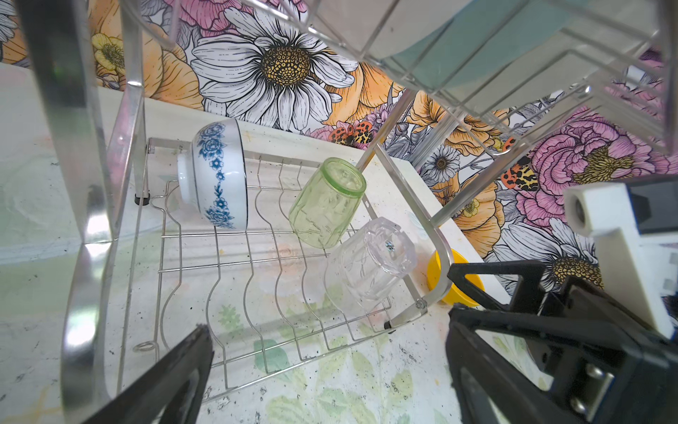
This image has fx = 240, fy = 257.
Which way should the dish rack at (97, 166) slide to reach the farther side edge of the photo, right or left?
right
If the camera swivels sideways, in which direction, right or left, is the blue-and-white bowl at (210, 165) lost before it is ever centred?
right
